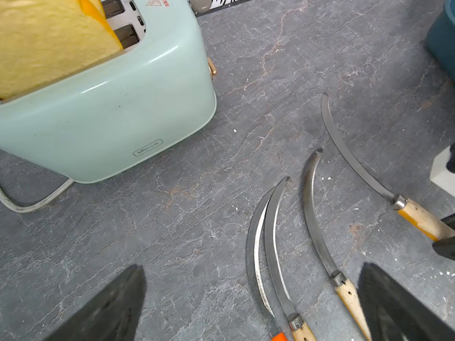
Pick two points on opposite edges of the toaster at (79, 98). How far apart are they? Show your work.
True span ≈ 20.8 cm
Edges: (2, 149), (197, 23)
Span in pixels = √((197 − 2)² + (149 − 23)²) = 232 px
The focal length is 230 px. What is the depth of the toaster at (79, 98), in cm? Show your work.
Distance = focal length × true span / span in pixels = 230 × 20.8 / 232 = 20.6 cm
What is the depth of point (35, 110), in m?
0.19
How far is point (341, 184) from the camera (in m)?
0.34
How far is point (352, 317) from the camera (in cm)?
28.2
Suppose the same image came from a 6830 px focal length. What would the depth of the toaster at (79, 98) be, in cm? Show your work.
Distance = focal length × true span / span in pixels = 6830 × 20.8 / 232 = 612.3 cm
